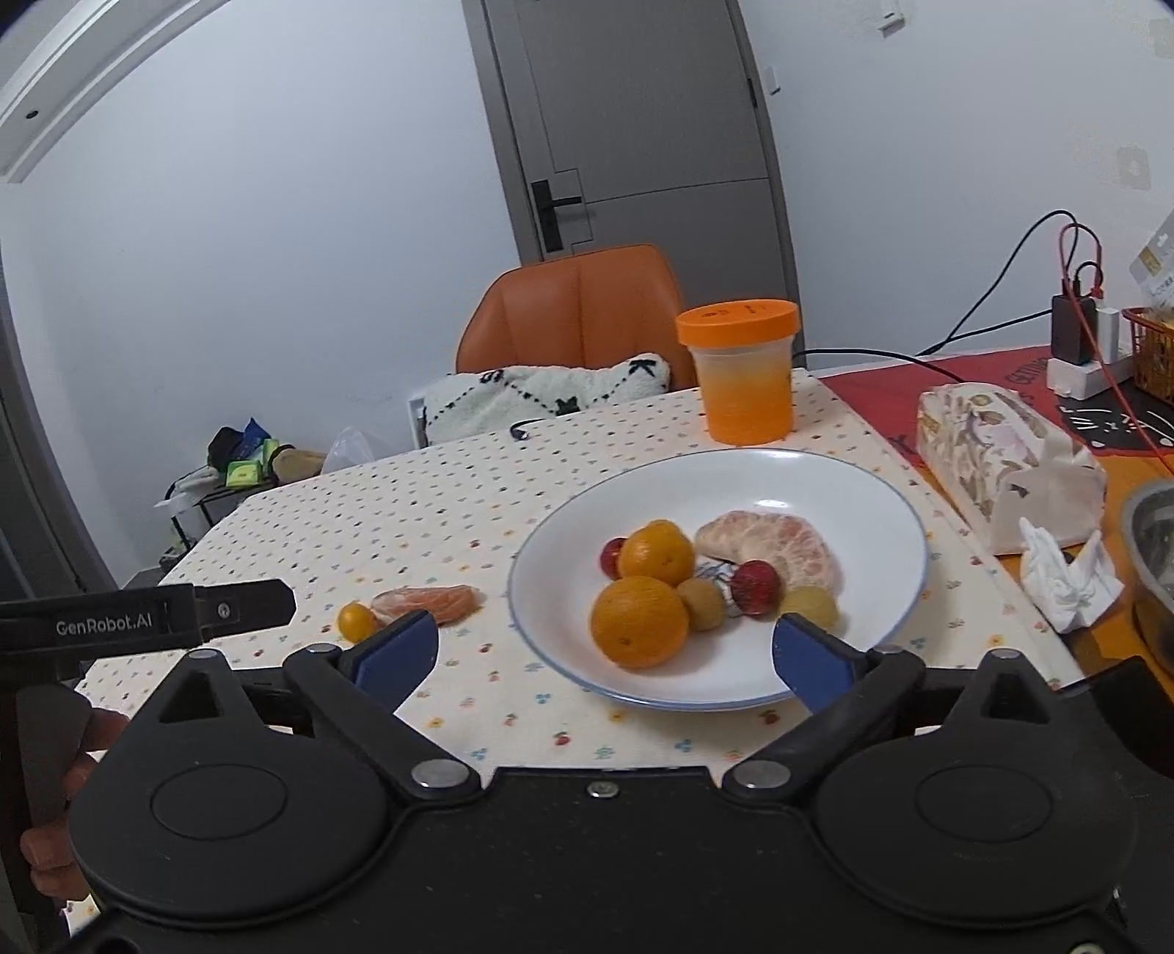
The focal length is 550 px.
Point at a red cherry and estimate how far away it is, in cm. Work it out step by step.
Pixel: (756, 588)
Edge pixels: (755, 561), (755, 616)
Span in pixels = 616 − 561 = 55 px
Real span ≈ 2.6 cm
Distance = focal length × real span / span in pixels = 550 × 2.6 / 55 = 26.0 cm
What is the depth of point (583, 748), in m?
0.21
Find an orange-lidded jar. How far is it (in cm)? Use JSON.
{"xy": [739, 343], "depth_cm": 39.6}
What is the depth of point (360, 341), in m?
1.72
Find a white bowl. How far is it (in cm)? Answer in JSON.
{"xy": [874, 534], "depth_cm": 25.7}
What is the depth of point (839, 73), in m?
0.95
